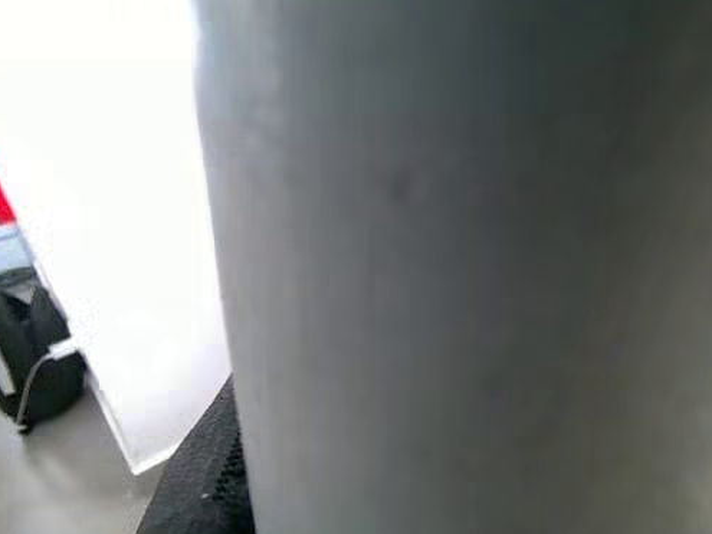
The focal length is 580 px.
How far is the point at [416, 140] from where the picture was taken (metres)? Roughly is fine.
About 0.04 m
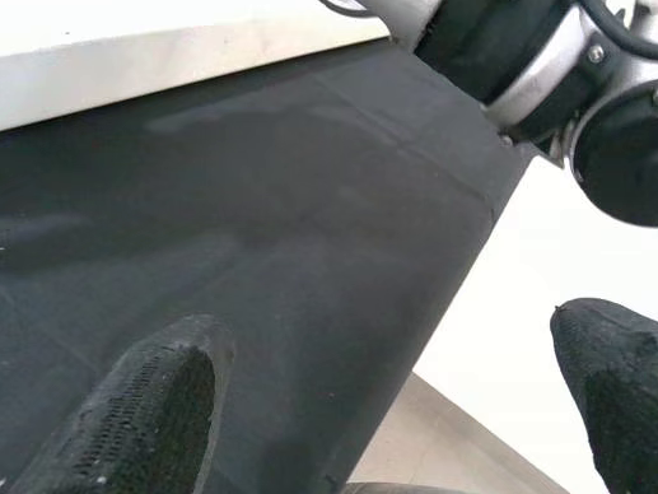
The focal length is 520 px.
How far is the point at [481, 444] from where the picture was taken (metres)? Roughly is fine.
About 1.07 m
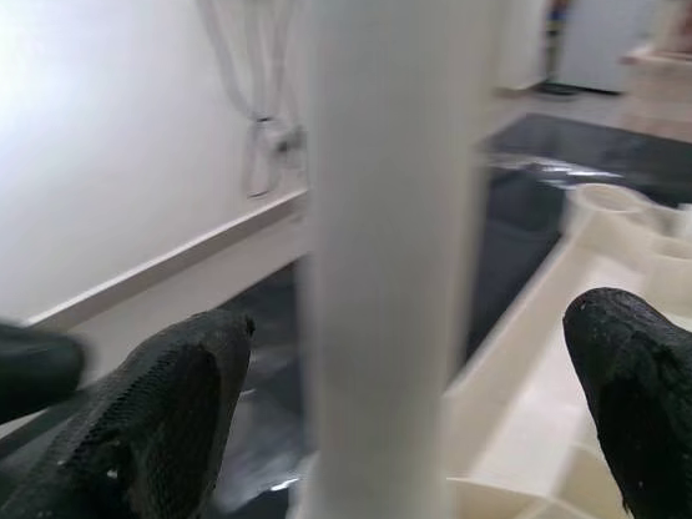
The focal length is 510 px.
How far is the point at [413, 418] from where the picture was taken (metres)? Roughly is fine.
About 0.12 m
